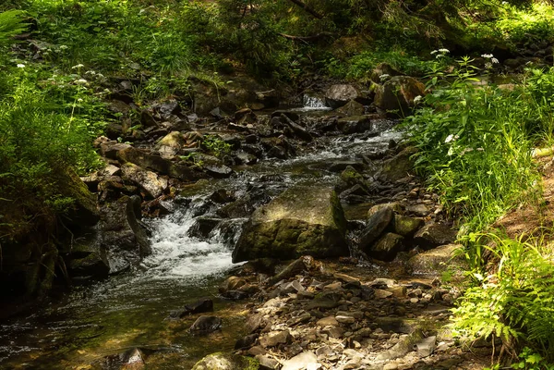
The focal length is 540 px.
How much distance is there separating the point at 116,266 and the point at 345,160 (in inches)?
176

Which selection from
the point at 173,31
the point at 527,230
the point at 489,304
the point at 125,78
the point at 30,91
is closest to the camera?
the point at 489,304

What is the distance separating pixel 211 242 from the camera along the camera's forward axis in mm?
6676

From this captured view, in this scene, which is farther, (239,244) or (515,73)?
(515,73)

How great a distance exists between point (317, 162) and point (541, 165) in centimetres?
457

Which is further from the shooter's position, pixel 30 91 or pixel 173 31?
pixel 173 31

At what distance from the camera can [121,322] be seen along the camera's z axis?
472 cm

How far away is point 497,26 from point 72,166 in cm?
1705

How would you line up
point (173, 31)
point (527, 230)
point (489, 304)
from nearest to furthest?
point (489, 304), point (527, 230), point (173, 31)

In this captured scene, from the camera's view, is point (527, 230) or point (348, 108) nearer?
point (527, 230)

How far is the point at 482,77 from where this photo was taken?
12.9 meters

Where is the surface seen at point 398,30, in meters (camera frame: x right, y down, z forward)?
(3.68, -4.69, 16.44)

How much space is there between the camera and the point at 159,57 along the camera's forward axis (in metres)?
12.7

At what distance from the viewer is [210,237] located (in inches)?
267

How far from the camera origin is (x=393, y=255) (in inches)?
223

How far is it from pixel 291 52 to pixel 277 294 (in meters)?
11.5

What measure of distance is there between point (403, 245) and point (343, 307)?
1.64 metres

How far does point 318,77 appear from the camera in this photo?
14992 millimetres

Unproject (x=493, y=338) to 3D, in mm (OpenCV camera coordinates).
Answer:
(1264, 892, 3164)

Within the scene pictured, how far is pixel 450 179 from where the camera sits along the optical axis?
6133 millimetres

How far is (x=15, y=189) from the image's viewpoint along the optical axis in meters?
5.11

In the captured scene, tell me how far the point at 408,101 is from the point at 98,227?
770 cm

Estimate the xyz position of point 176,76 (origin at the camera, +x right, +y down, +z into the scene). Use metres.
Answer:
(-2.29, -2.48, 12.37)
